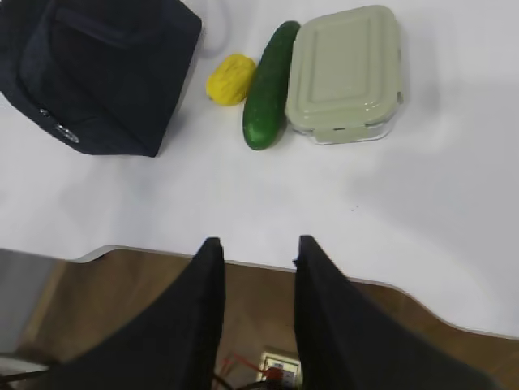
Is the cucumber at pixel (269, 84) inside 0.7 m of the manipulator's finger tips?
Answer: yes
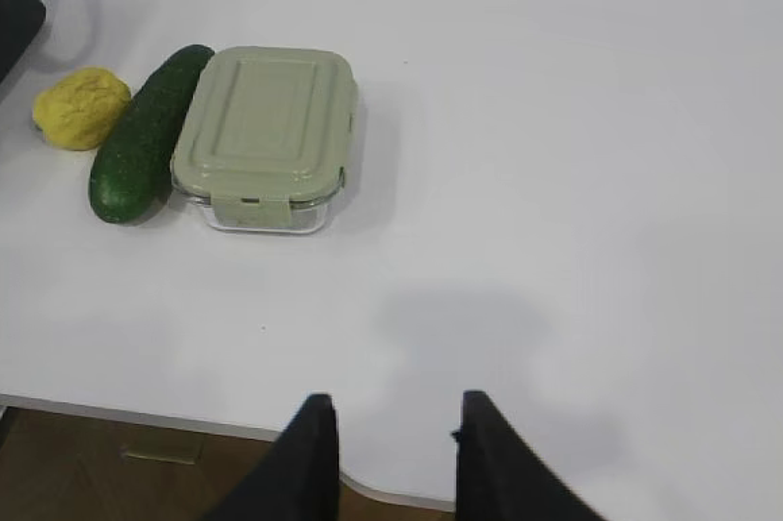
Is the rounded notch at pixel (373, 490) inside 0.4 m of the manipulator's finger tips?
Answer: yes
